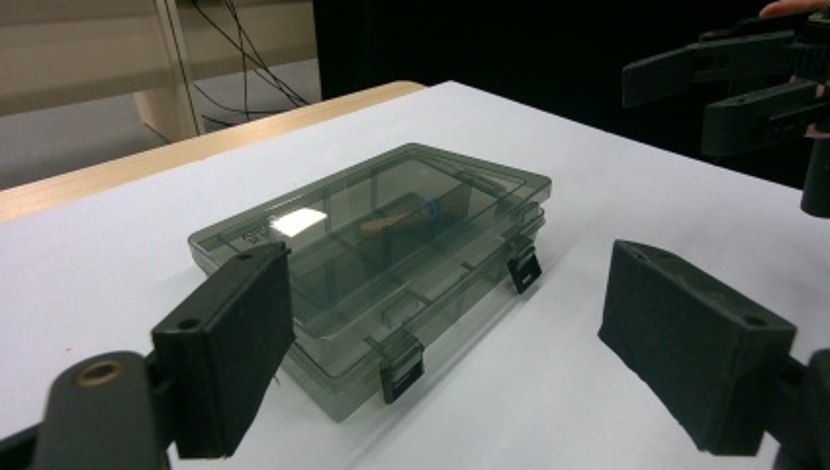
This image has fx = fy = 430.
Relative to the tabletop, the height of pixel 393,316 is 5 centimetres.
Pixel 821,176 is 11 centimetres above the tabletop.
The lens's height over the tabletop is 20 centimetres.
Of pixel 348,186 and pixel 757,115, pixel 348,186 is lower.
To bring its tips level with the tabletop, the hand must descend 13 centimetres.
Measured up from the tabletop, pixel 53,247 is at 0 centimetres.
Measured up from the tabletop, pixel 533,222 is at 4 centimetres.
